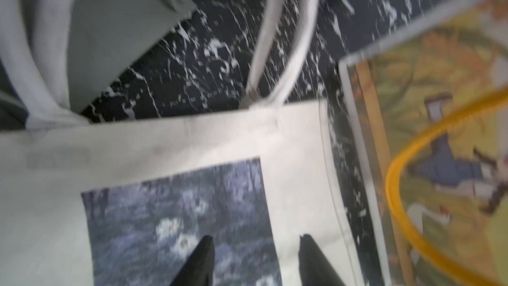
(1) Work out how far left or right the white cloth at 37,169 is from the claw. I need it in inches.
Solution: 6.7 left
